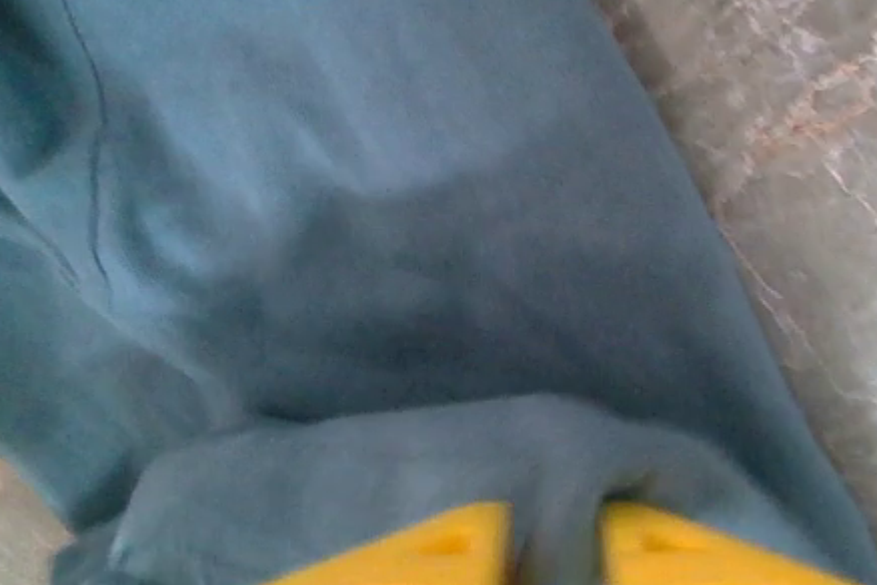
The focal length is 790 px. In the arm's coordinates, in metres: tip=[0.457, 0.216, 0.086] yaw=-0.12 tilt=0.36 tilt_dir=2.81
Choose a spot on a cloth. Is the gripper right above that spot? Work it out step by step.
Cloth: at (313, 241)
Going straight down, the gripper lands at: (558, 538)
Offset right in the picture ≈ -0.072 m
Offset up in the picture ≈ 0.008 m
Picture right, in the arm's axes = (cos(yaw), sin(yaw)) = (cos(-0.12), sin(-0.12)) = (0.993, -0.120)
Picture up, in the arm's axes = (-sin(yaw), cos(yaw)) = (0.120, 0.993)
Move = offset right * picture right + offset up * picture up = -0.072 * (0.993, -0.120) + 0.008 * (0.120, 0.993) = (-0.071, 0.017) m
New position = tip + move = (0.457, 0.216) + (-0.071, 0.017) = (0.386, 0.233) m
Length of the move = sqrt((-0.071)^2 + 0.017^2) = 0.073 m
Lined up (within 0.02 m)? 0.073 >= 0.02, so no
